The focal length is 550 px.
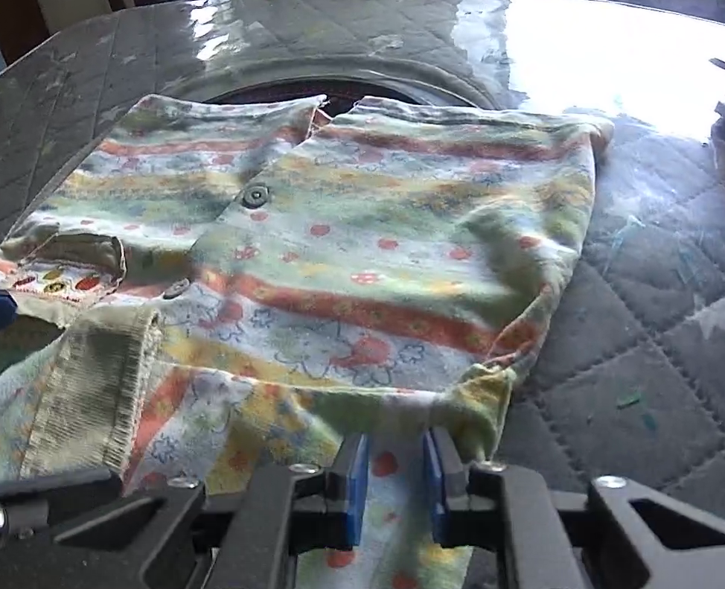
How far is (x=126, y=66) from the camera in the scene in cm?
49.4

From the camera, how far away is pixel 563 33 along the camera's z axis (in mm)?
393

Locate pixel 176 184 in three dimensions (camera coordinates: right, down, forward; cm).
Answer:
(-11.3, -6.7, 31.6)

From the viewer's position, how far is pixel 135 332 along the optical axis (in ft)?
0.64

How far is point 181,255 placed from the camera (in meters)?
0.26

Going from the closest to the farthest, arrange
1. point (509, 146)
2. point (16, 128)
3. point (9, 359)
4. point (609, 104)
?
point (9, 359) → point (509, 146) → point (609, 104) → point (16, 128)

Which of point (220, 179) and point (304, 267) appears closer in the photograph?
point (304, 267)

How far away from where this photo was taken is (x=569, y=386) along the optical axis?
18.3cm

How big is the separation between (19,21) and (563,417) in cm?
341.7

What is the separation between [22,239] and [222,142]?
0.468 ft

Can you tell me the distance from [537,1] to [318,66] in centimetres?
23.0

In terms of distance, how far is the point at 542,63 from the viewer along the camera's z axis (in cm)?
35.7

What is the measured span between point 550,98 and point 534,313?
0.20 metres

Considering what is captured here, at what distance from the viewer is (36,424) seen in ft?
0.60

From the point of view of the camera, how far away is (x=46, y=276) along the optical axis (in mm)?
270

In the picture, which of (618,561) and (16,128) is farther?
(16,128)

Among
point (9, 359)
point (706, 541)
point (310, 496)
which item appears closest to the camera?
point (706, 541)

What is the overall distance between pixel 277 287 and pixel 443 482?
0.15m

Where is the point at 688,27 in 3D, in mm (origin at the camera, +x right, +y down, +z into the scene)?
(290, -245, 393)

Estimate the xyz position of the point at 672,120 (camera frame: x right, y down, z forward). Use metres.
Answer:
(0.189, -0.109, 0.290)

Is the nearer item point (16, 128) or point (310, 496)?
point (310, 496)

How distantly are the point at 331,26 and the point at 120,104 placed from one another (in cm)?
19.9

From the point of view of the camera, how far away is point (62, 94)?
1.590ft
